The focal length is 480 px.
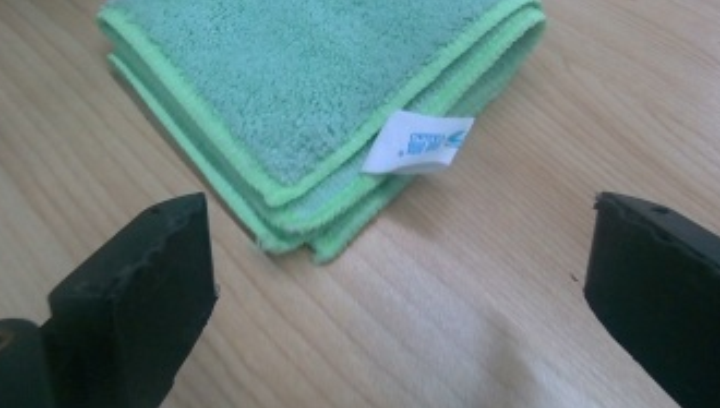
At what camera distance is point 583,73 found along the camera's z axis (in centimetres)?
17.9

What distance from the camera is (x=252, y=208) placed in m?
0.150

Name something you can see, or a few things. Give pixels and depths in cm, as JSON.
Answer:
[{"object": "cloth", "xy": [310, 70], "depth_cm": 15.3}]

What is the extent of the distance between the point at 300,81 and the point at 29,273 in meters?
0.106

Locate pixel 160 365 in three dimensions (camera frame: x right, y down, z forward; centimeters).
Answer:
(-3.1, 2.5, 7.4)

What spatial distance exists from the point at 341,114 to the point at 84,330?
0.099 meters

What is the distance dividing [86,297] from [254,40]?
0.397 ft

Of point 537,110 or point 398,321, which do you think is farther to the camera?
point 537,110

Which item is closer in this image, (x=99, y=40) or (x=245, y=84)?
(x=245, y=84)

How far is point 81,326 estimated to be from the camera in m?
0.062

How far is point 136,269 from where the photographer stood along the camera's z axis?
0.067m

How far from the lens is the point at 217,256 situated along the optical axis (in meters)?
0.151

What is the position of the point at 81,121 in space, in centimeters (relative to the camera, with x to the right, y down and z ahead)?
(-10.6, -3.2, 17.9)

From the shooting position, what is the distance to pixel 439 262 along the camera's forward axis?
0.147 metres

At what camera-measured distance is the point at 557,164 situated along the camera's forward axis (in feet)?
0.529

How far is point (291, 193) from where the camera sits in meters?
0.142

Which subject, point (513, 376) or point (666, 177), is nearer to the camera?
point (513, 376)

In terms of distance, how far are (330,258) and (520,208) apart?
64 millimetres
